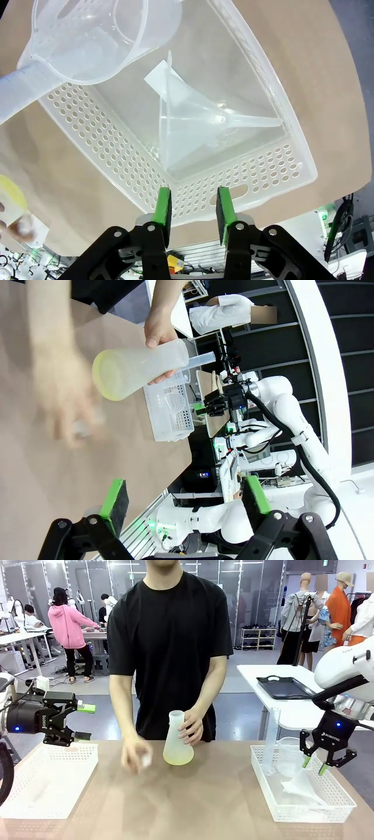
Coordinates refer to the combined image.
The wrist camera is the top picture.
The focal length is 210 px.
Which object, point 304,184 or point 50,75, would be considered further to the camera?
point 304,184

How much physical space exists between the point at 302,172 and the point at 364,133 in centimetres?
14.2

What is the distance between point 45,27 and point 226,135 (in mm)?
247

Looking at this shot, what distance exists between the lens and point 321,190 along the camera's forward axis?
0.294 meters

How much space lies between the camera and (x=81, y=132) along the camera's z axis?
0.227 metres

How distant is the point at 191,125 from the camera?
273mm

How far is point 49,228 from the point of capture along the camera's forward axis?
0.595 m

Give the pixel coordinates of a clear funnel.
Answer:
(193,127)

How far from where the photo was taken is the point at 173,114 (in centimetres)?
26.7

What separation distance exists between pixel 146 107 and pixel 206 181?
0.132m

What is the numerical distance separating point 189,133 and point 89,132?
5.00 inches

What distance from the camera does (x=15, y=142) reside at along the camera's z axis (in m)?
0.366

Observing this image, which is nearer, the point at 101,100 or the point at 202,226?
the point at 101,100

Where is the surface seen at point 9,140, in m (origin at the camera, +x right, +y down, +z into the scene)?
(-0.417, -0.008, 0.370)

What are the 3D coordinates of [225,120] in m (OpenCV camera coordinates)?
(0.046, -0.029, 0.260)

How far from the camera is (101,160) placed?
236mm

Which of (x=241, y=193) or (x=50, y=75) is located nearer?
(x=50, y=75)

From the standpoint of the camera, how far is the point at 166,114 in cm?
27.0
